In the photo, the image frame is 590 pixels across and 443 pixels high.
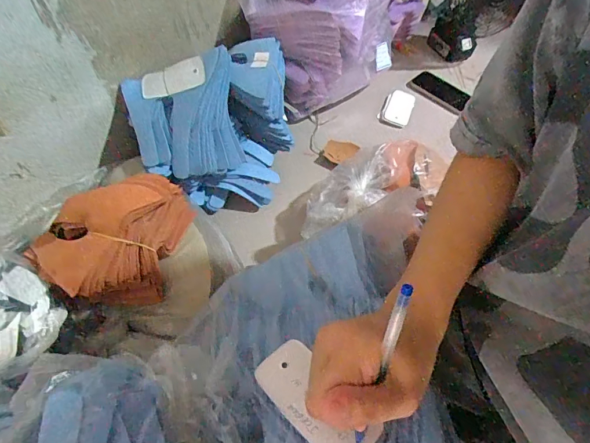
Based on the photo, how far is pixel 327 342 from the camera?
26.7cm

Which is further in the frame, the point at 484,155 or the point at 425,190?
the point at 425,190

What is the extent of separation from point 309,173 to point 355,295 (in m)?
0.38

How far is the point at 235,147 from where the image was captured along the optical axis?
62.1cm

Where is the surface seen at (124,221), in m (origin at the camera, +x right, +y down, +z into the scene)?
(-0.196, 0.000, 0.422)

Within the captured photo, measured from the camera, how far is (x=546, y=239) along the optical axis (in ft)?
0.84

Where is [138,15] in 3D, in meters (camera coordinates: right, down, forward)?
(-0.230, -0.303, 0.537)

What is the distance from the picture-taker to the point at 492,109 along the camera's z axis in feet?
1.09

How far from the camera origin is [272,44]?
0.68 meters

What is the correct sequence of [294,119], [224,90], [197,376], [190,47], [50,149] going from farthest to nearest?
[294,119], [190,47], [224,90], [50,149], [197,376]

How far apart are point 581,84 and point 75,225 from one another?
50.2 centimetres

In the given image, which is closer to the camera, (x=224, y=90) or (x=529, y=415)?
(x=529, y=415)

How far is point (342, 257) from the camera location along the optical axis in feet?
1.28

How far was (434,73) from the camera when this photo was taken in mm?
957

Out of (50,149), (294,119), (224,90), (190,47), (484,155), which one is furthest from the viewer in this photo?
(294,119)

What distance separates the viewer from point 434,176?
22.35 inches

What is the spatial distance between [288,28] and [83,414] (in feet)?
2.25

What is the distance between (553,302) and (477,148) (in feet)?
0.54

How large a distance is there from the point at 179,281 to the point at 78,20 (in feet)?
1.15

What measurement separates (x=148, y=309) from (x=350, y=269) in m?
0.26

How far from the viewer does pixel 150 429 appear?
253 millimetres

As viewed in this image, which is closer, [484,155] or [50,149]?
[484,155]

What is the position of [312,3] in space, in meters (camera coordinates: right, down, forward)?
(0.034, -0.415, 0.696)
